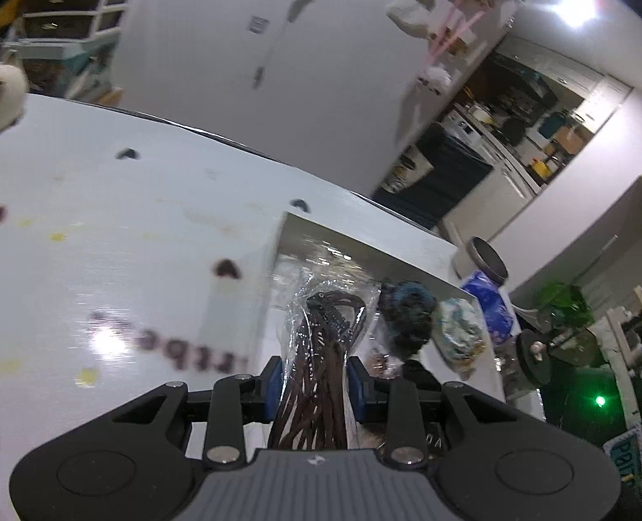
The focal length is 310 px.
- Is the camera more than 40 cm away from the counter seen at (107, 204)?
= No
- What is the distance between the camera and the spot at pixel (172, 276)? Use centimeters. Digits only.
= 27.7
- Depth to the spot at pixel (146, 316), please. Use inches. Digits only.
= 9.4
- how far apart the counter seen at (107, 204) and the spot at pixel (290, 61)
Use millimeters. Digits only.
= 841
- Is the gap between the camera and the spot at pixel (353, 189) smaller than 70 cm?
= No
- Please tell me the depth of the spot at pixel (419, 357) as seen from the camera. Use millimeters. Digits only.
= 363
